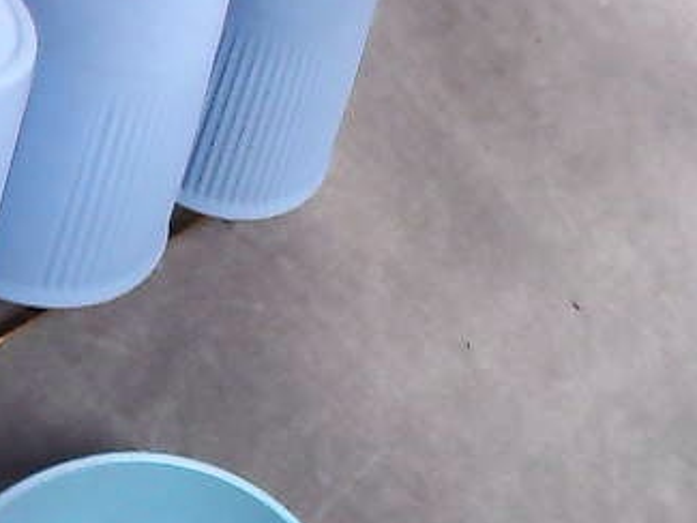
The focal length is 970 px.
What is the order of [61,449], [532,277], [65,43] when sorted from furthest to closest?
1. [532,277]
2. [61,449]
3. [65,43]

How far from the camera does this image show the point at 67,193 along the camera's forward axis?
0.255 meters

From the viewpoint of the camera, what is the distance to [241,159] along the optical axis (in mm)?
314

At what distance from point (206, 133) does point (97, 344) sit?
86 millimetres

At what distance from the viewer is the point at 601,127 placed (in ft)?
1.894

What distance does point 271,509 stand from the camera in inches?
10.51

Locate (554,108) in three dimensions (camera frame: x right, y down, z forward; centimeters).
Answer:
(11.6, -8.6, 56.2)

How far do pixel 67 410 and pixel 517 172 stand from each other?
11.15 inches

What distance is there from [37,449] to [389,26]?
0.311 m

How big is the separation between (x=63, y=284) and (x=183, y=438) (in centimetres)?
7.9

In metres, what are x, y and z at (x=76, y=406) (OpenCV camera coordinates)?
(-0.090, 0.048, 0.320)

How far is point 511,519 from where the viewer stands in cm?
38.3

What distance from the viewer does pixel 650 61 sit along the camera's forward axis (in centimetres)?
64.8

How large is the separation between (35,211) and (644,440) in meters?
0.305

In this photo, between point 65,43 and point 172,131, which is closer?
point 65,43

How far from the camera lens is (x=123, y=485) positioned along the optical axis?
0.261 m

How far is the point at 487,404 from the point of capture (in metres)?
0.412

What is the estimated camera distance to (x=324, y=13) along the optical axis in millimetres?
286

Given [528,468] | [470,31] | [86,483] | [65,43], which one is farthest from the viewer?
[470,31]

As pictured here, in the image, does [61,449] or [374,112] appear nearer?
[61,449]

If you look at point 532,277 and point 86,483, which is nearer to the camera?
point 86,483

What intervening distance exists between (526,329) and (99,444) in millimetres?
214

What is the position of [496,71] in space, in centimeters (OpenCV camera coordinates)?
(8.2, -10.5, 55.4)
